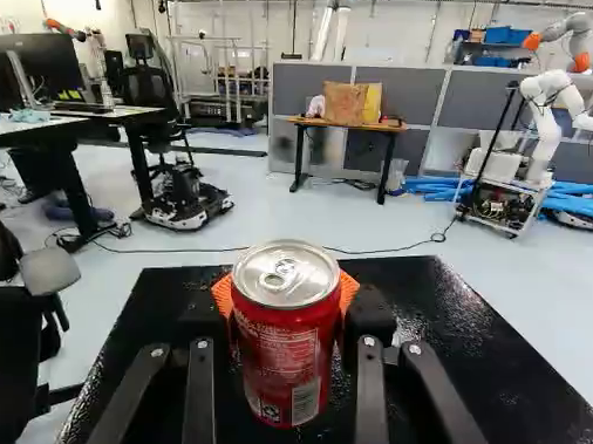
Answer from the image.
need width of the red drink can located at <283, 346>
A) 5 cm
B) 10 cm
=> A
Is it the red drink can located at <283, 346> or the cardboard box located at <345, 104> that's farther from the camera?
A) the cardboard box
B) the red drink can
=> A
